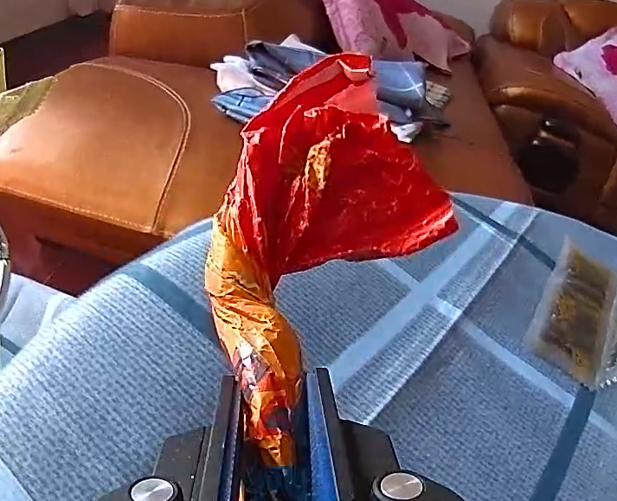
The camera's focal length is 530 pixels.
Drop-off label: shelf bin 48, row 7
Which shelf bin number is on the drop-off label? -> The label says shelf bin 48.
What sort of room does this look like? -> A living room.
Quick one: depth of the spot at pixel x=160, y=420? -> 17.3 centimetres
What's farther from the viewpoint: the spot at pixel x=513, y=36 or the blue checked tablecloth seen at x=447, y=381? -> the spot at pixel x=513, y=36
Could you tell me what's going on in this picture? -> A black gripper is holding a crumpled red and orange plastic wrapper above a table covered with a blue checked cloth. A clear packet with dark contents lies on the table to the right. Behind it are brown leather seats with folded fabric and pink patterned cushions or cloths on them.
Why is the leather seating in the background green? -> It's brown, not green.
